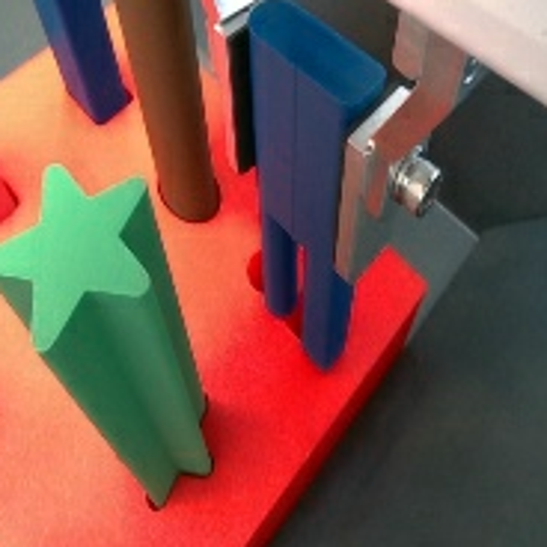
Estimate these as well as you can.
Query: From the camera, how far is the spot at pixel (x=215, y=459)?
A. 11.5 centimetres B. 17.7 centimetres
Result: B
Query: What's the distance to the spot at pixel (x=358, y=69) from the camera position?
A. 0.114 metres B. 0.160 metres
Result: A
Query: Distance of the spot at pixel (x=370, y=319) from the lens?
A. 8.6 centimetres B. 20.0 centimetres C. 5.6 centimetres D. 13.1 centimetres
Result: B
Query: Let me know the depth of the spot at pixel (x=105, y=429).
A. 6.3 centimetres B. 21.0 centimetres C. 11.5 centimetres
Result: C
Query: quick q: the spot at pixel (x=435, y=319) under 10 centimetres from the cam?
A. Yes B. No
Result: B
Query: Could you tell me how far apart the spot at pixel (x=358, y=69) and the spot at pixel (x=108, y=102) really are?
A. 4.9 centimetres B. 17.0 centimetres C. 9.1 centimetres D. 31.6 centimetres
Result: B
